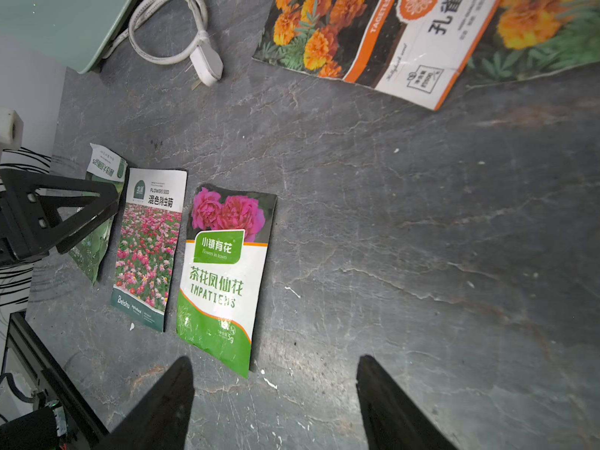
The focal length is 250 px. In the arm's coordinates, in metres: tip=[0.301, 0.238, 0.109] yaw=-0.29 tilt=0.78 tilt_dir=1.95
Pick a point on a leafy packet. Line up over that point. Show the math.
Leafy packet: at (107, 166)
Spot straight below the gripper: (350, 317)
Gap right in the picture ≈ -0.347 m
Gap up in the picture ≈ 0.159 m
Picture right, in the arm's axes = (cos(yaw), sin(yaw)) = (cos(-0.29), sin(-0.29)) = (0.958, -0.286)
Picture up, in the arm's axes = (-sin(yaw), cos(yaw)) = (0.286, 0.958)
Move = gap right × picture right + gap up × picture up = -0.347 × (0.958, -0.286) + 0.159 × (0.286, 0.958) = (-0.287, 0.252) m
Target = tip + move = (0.301, 0.238) + (-0.287, 0.252) = (0.014, 0.490) m
Length of the move = √((-0.287)² + 0.252²) = 0.382 m
Already lined up (within 0.02 m)? 0.382 ≥ 0.02, so no
